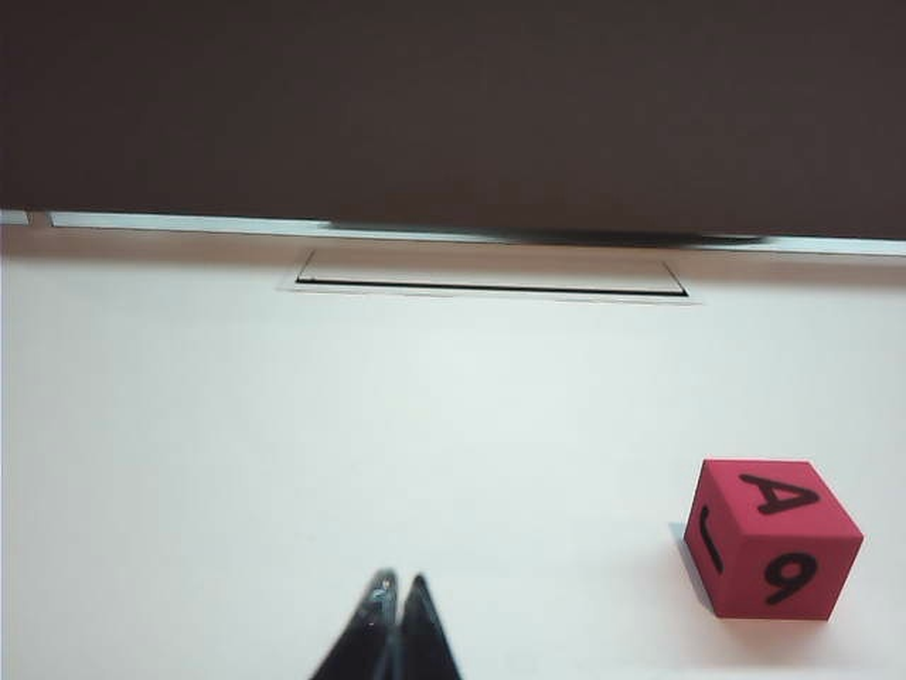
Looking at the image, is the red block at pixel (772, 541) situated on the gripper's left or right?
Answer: right
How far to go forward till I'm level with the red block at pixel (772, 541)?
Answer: 13.2 cm
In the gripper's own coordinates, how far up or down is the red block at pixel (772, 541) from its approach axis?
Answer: 12.4 cm down
